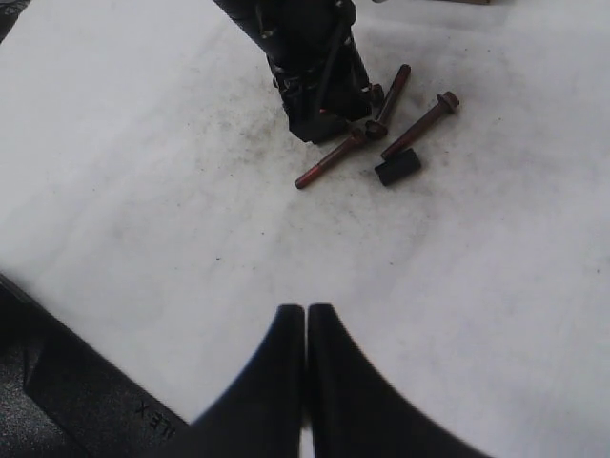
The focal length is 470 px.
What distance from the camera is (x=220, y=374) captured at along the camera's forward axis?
382mm

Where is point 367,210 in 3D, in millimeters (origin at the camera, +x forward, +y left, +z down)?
(386, -51, 2)

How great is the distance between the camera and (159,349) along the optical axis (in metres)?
0.412

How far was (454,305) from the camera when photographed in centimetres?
33.3

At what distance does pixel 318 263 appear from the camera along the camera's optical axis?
1.262 feet

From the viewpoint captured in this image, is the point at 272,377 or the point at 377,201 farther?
the point at 377,201

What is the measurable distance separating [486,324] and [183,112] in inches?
14.54

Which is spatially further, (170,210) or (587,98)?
(170,210)

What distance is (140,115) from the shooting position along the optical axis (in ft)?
1.755

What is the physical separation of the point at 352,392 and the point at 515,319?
10.87 inches

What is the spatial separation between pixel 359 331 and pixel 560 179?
182 millimetres

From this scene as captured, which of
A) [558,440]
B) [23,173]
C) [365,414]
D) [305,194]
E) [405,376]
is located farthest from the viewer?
[23,173]

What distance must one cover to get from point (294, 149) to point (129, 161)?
0.198 metres

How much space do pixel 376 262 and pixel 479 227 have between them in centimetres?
8.1

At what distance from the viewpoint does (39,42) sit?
0.677 meters

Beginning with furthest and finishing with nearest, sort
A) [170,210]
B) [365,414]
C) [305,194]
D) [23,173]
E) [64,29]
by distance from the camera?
[64,29]
[23,173]
[170,210]
[305,194]
[365,414]

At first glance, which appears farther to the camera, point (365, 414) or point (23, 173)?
point (23, 173)

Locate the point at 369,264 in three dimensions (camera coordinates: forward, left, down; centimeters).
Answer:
(36.8, -5.0, 4.5)

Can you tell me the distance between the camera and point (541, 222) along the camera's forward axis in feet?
1.088

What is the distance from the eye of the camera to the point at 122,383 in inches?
15.85

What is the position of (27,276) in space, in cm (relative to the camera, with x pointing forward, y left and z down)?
(50.7, 30.0, 7.3)

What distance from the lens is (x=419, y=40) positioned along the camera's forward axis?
0.429 m

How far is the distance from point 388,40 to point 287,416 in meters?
0.426
